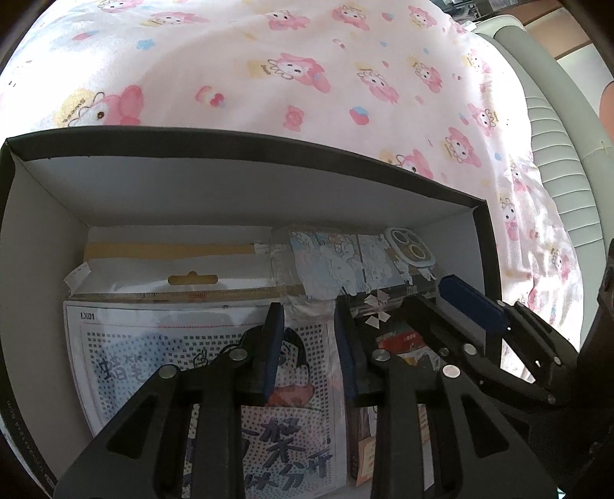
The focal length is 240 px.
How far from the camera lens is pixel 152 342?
3.73 inches

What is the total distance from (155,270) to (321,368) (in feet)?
0.366

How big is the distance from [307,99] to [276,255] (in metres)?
0.178

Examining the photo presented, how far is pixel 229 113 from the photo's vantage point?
0.165m

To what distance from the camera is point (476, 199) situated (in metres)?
0.142

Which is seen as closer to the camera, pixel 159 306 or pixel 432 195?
pixel 159 306

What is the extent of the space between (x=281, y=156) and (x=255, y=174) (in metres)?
0.014

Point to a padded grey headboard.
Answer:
(557, 154)

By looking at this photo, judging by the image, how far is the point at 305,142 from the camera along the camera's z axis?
81mm

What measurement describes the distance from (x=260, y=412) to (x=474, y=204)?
21.1cm

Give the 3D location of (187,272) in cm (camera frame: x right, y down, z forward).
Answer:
(-6.2, 1.1, 11.4)

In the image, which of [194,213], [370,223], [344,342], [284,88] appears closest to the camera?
[344,342]

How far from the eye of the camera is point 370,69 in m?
0.288

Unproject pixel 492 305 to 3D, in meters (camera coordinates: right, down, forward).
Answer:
(0.118, 0.034, 0.112)

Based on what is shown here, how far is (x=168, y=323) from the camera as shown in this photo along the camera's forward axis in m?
0.101

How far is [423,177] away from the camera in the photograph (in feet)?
0.362

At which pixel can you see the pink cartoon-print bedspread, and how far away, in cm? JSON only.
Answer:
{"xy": [307, 77], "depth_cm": 21.9}

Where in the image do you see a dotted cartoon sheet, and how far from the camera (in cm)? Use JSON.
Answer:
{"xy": [154, 346], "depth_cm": 9.5}

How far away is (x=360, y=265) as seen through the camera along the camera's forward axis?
0.158 m

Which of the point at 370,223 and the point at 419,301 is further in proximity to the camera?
the point at 370,223
